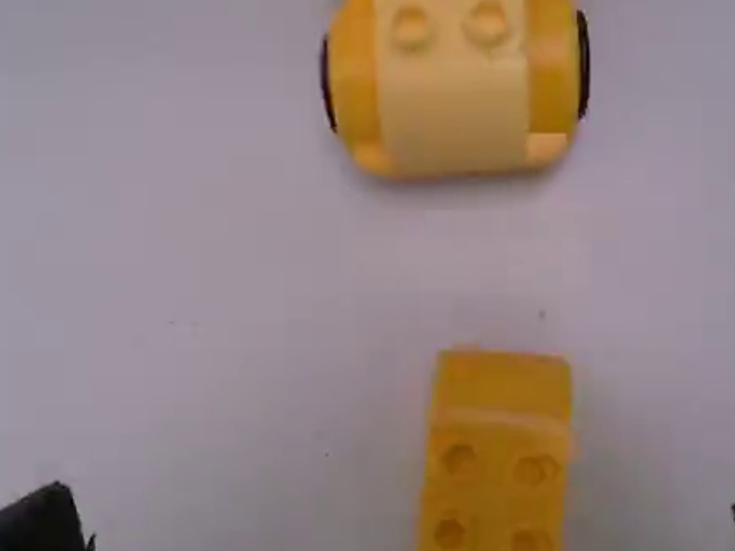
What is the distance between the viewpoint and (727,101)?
0.547 feet

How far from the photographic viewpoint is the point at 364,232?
17.9 cm

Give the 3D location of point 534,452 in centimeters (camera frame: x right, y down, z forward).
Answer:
(3.6, 3.8, 14.3)

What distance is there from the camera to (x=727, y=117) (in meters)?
0.166

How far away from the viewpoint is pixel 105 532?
183mm

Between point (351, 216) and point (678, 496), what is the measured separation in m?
0.107

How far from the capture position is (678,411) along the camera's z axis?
0.530ft

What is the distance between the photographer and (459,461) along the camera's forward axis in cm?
14.7

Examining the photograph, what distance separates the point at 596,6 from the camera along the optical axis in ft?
0.573

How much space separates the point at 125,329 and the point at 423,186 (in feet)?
0.292

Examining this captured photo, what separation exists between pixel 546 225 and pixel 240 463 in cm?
10.0

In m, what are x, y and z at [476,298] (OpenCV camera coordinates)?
(0.028, 0.006, 0.173)

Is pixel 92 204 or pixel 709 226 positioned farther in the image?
pixel 92 204

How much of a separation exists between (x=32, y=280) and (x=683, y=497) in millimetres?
181

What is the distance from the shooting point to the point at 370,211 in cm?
18.0

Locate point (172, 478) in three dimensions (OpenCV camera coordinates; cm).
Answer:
(-5.1, 5.3, 18.2)

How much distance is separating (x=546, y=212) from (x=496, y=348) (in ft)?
0.121

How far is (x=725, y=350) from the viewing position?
16.1 centimetres

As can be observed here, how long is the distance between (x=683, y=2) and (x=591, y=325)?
8.8 centimetres

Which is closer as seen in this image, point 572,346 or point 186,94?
point 572,346

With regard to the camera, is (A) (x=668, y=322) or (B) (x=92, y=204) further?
(B) (x=92, y=204)
